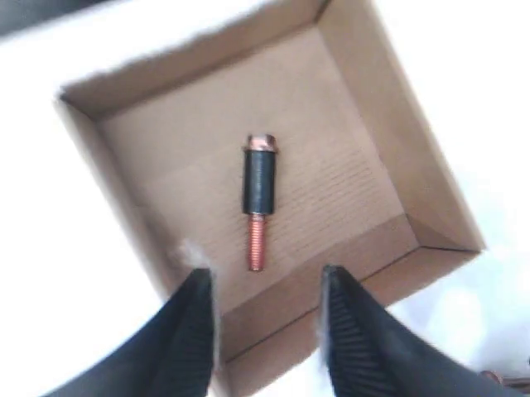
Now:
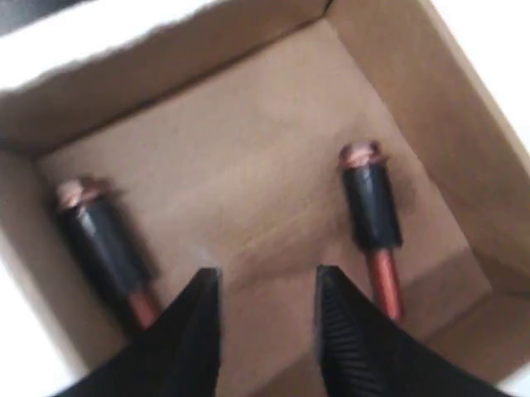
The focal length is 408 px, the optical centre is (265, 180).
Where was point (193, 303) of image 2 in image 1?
on the gripper
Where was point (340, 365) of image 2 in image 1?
on the gripper
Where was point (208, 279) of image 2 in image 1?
on the gripper
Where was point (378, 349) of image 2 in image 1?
on the gripper
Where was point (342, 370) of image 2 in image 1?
on the gripper
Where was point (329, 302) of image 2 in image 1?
on the gripper
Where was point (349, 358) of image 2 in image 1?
on the gripper
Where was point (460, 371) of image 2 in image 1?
on the gripper
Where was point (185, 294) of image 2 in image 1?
on the gripper
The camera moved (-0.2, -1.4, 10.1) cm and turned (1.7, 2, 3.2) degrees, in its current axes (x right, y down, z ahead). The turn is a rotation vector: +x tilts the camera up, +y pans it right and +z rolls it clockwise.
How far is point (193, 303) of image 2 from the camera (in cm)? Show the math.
Same point in image 1: it moves with the camera, so can't triangulate
Depth by eye: about 9.2 cm
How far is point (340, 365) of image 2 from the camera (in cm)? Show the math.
Same point in image 1: it moves with the camera, so can't triangulate
Depth by eye: about 8.9 cm
